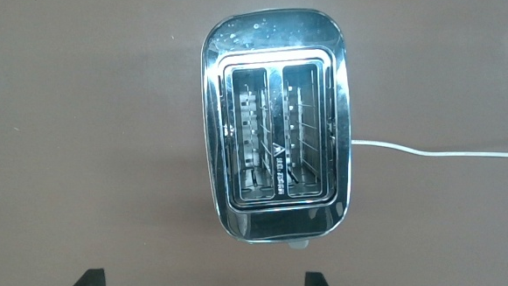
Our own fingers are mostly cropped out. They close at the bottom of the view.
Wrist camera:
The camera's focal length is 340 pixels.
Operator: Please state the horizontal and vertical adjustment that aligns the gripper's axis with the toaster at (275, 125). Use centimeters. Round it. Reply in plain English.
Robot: The sideways and vertical offset from the gripper's axis to the toaster at (275, 125) is 6 centimeters right and 7 centimeters up.
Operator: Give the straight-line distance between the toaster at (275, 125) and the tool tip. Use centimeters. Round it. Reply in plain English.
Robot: The toaster at (275, 125) sits 23 centimeters from the gripper's fingertips.
